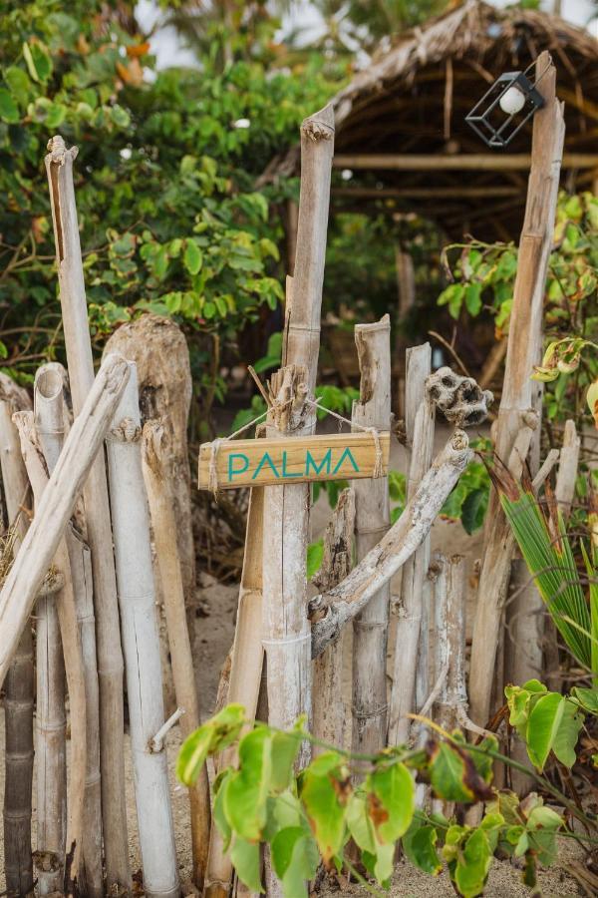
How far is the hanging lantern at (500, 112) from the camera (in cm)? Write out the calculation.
Edges: (531, 66), (474, 132)
Real span ≈ 19.7 cm
Apparent span = sqrt((531 - 474)^2 + (132 - 66)^2) = 87 px
Focal length ≈ 820 px
Depth = focal length * real span / apparent span = 820 * 19.7 / 87 = 185.7 cm
